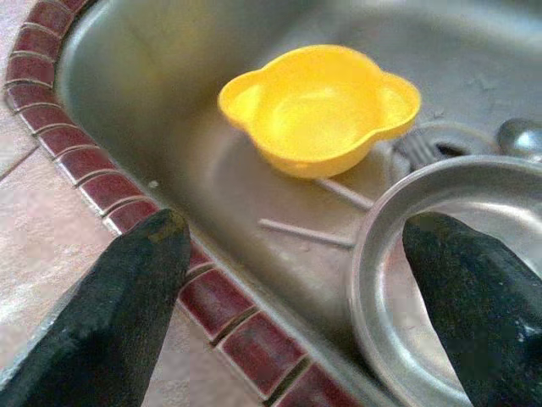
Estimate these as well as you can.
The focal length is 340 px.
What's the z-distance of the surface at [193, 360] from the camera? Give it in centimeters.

9.0 cm

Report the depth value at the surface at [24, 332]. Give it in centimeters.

10.6 cm

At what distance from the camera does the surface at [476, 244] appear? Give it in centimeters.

7.3 cm

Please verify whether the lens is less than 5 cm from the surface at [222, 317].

No

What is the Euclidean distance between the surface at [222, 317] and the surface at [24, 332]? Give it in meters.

0.064 m

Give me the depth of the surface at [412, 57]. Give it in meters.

0.310 m

